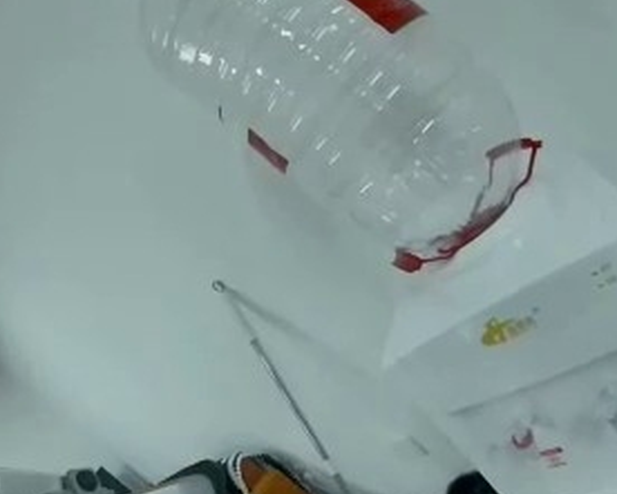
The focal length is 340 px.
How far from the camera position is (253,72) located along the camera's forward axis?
365mm

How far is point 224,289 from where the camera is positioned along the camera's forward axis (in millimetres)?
822

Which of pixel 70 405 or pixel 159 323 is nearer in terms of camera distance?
pixel 159 323

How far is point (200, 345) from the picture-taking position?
0.964m

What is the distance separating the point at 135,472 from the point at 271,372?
2.373 meters

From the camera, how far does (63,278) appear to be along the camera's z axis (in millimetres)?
1087

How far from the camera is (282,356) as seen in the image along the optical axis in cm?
85.5

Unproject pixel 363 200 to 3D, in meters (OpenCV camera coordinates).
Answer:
(0.060, -0.052, 0.391)

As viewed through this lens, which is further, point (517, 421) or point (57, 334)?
point (57, 334)

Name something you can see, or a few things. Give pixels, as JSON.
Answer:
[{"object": "water dispenser", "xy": [557, 396]}]

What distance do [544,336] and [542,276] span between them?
0.061 metres

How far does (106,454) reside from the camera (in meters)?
2.146

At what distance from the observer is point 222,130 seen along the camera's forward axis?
65.8 centimetres

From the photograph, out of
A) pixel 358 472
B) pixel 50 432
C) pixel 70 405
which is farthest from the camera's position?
pixel 50 432

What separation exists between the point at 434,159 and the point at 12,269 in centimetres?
170.9

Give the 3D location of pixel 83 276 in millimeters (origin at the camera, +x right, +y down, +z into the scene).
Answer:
(-772, 57, 1029)

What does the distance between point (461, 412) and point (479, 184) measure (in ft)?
0.840

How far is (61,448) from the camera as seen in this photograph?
2.133 meters
